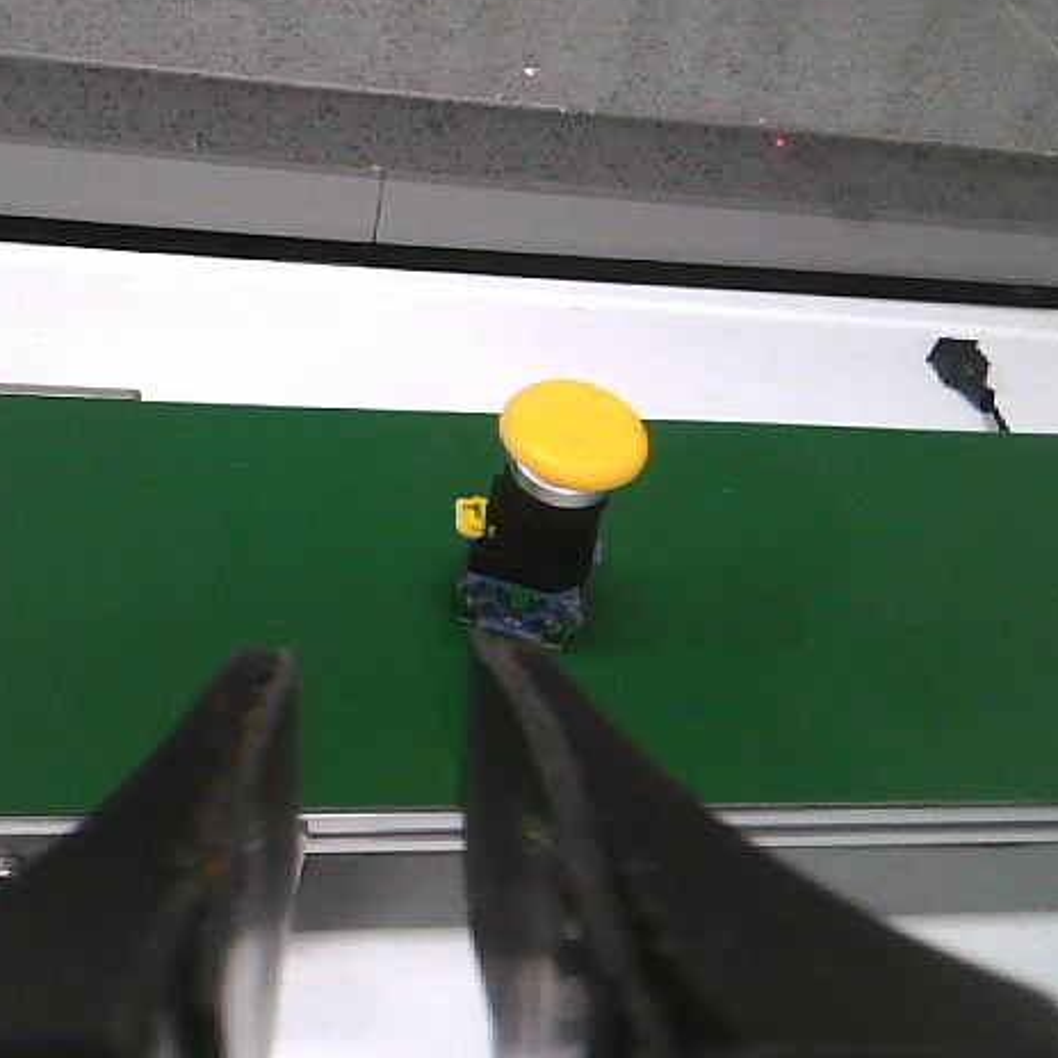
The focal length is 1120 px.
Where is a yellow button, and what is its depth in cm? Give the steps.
Location: (571, 432)
Endpoints: (500, 435), (646, 435)
Size in the image = 646 − 500 = 146 px
True size ≈ 3.7 cm
Distance = focal length × true size / size in the image = 1120 × 3.7 / 146 = 28.4 cm
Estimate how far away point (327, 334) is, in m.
0.52
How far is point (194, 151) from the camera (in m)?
0.51
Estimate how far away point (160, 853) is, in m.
0.07
